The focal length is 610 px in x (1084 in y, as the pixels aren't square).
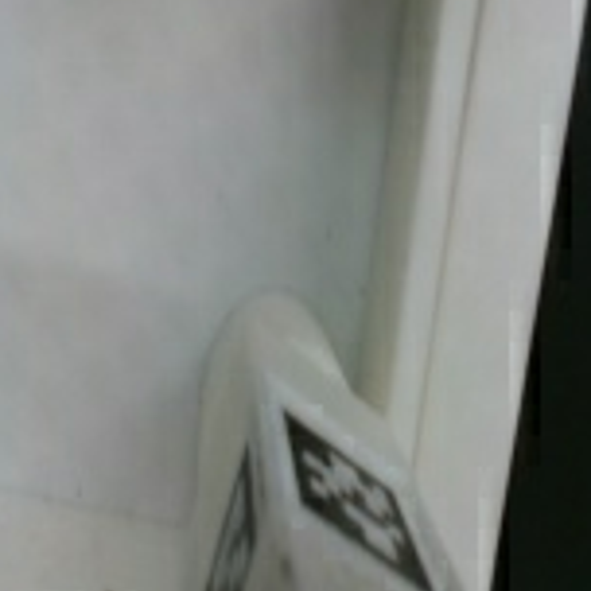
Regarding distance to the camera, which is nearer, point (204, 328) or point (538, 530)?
point (204, 328)

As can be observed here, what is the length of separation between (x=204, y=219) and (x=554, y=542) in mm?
106

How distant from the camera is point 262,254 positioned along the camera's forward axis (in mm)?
141

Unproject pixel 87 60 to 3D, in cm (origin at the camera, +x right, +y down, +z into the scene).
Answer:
(-4.3, -2.7, 13.1)

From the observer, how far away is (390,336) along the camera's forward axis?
0.125 m

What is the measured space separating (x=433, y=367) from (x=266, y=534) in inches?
2.48

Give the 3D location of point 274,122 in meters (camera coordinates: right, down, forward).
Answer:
(-0.005, -0.022, 0.138)

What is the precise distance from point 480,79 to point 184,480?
0.082m

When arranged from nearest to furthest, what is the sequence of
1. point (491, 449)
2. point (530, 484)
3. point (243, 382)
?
point (243, 382) → point (491, 449) → point (530, 484)

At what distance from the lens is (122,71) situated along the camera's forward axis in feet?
0.434

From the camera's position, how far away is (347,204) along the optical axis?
0.142 metres

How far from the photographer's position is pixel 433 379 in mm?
122

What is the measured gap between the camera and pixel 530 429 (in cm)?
15.8

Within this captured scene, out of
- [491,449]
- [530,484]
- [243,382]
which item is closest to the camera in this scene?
[243,382]

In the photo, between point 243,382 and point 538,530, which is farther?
point 538,530

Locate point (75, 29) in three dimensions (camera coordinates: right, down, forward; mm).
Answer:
(-45, -31, 130)

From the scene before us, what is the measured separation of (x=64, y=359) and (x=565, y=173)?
12.1cm

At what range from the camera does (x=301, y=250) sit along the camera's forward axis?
0.142 meters

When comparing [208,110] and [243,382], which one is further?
[208,110]

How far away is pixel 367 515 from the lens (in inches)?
3.23

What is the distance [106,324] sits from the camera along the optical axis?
0.138m

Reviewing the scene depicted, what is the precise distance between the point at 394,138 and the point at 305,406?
0.053 metres

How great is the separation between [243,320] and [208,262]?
1.2cm
